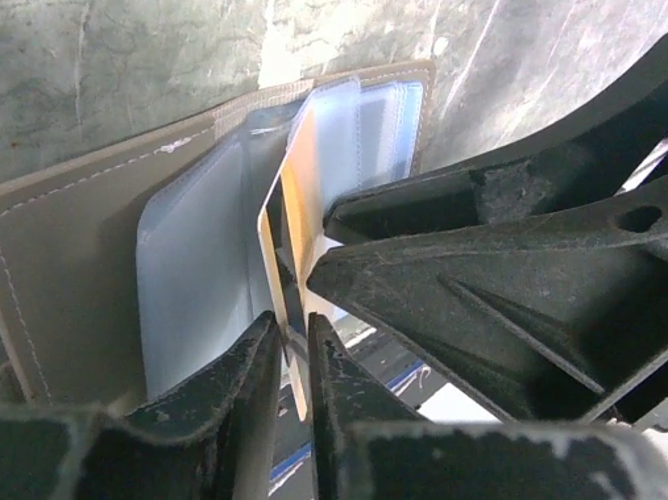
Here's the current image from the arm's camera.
The distance between the lens and the surface at [95, 33] is 10.4cm.
The surface at [456, 345] appears at a camera distance of 14.5cm.
Straight-line distance, the surface at [314, 100] to the surface at [382, 253]: 5.2cm.
Of the two, the surface at [395, 200] and the surface at [179, 75], the farther is the surface at [395, 200].
The surface at [32, 149] is at a depth of 10.5cm.
